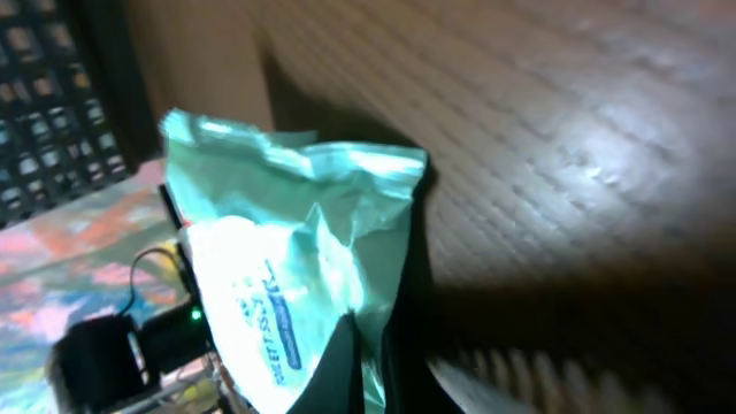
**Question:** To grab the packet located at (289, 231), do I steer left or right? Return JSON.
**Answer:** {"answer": "left"}

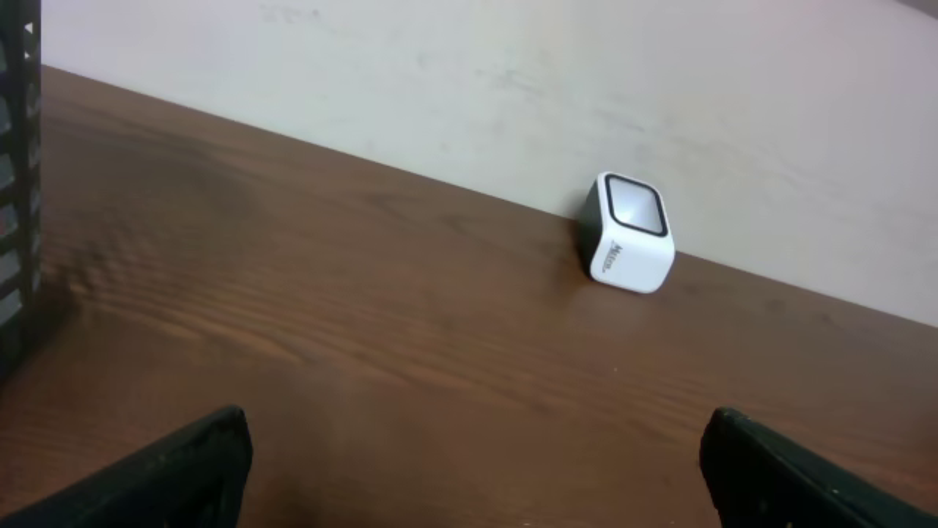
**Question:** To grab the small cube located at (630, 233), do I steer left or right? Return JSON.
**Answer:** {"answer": "right"}

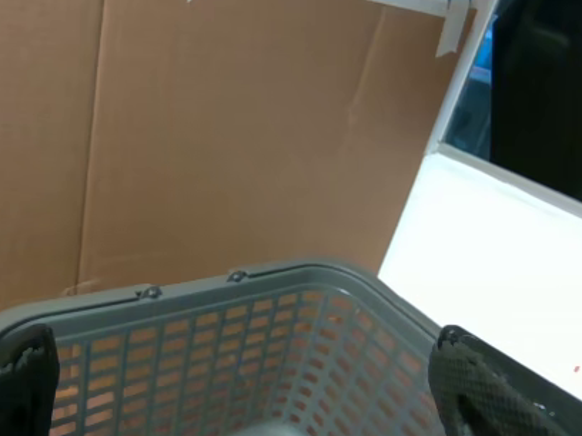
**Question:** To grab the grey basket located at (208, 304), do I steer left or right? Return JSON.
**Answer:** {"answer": "left"}

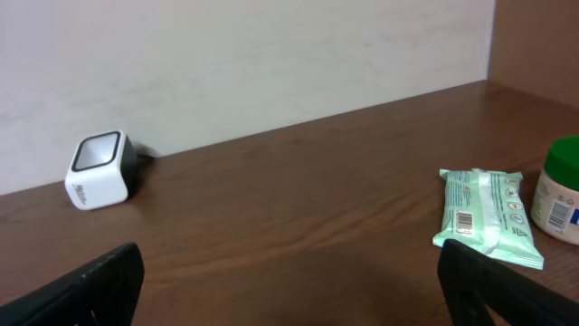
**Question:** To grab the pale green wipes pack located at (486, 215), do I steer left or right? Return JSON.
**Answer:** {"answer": "right"}

